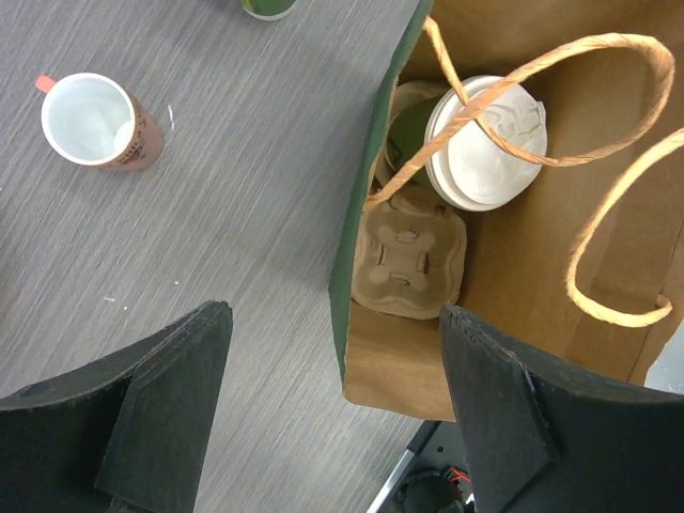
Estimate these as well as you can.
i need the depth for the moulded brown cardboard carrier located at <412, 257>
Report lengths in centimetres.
40.4 centimetres
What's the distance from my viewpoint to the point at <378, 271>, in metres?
0.399 metres
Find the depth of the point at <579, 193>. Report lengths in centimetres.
23.6 centimetres
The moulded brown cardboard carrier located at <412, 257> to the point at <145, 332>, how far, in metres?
0.271 metres
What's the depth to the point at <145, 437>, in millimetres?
84 millimetres
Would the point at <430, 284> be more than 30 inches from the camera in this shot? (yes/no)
no
